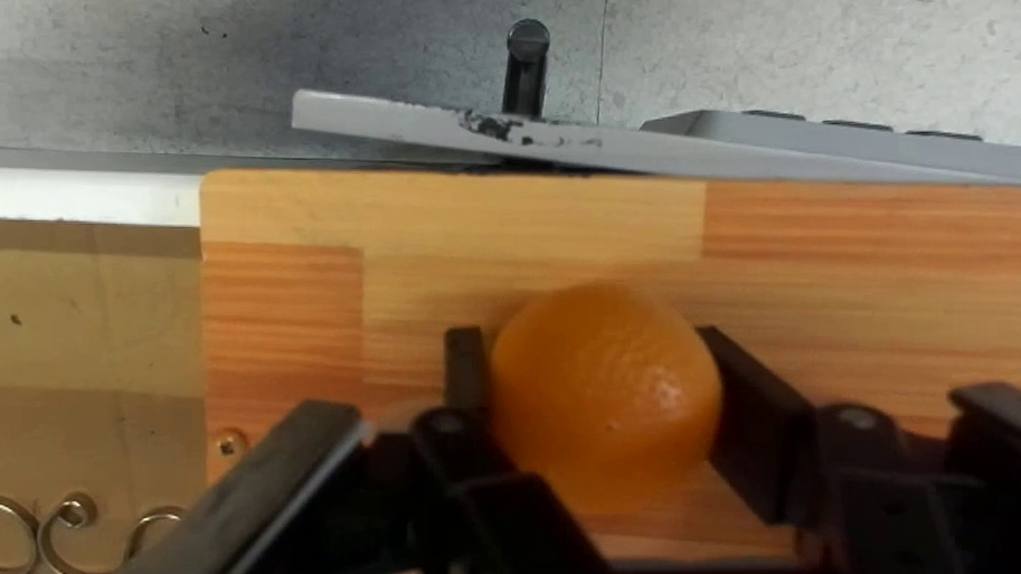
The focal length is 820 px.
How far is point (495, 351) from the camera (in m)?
0.157
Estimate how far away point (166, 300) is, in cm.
27.4
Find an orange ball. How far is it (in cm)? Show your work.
Location: (607, 398)
Opposite edges: (520, 311), (685, 476)
Apparent span = √((685 − 520)² + (476 − 311)²) = 233 px
Actual span ≈ 4.2 cm
Distance = focal length × actual span / apparent span = 820 × 4.2 / 233 = 14.8 cm
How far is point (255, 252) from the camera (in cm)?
17.8
